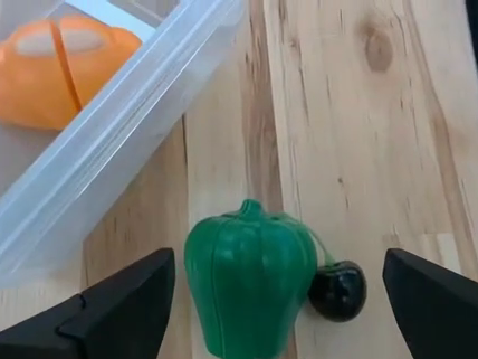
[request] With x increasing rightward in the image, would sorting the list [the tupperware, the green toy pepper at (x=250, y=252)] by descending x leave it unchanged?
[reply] No.
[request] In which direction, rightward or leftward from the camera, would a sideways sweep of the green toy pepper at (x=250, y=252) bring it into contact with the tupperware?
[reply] Leftward.
